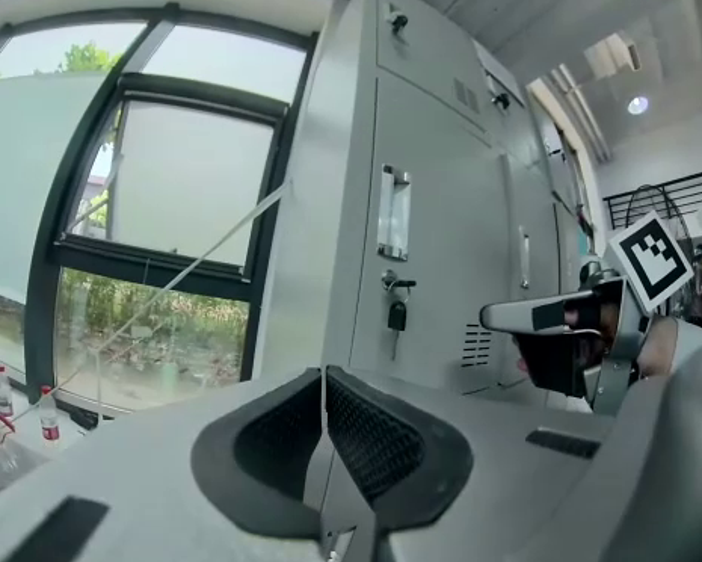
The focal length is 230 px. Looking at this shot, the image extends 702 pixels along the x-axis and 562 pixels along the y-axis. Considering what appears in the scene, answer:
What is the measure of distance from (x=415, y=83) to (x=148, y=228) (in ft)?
3.462

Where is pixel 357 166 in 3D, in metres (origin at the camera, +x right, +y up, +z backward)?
(0.009, 0.123, -0.231)

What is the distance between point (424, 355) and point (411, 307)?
0.062 m

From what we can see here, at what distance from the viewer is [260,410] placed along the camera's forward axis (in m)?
0.069

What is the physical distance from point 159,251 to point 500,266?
1013 millimetres

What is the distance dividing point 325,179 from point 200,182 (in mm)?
855

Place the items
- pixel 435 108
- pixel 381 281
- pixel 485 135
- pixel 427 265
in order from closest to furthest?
1. pixel 381 281
2. pixel 427 265
3. pixel 435 108
4. pixel 485 135

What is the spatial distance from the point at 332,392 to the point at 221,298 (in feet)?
2.717

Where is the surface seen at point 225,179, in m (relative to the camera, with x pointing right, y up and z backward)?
(-0.549, 0.451, -0.851)

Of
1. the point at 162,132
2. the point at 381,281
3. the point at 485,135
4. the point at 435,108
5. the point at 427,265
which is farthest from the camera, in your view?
the point at 162,132

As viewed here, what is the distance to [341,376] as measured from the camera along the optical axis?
102 millimetres

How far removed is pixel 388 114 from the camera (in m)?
0.254

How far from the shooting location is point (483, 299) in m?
0.319

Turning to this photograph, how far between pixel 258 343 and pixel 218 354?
261mm

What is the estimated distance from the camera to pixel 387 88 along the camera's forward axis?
0.256 m

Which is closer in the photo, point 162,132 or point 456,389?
point 456,389

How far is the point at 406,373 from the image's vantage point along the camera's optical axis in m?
0.253

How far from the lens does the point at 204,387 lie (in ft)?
2.766

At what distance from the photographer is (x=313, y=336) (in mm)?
239

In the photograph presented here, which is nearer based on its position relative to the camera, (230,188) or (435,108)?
(435,108)

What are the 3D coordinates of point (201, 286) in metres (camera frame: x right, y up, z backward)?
(-0.554, -0.030, -0.743)

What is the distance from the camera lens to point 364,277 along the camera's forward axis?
23.0cm
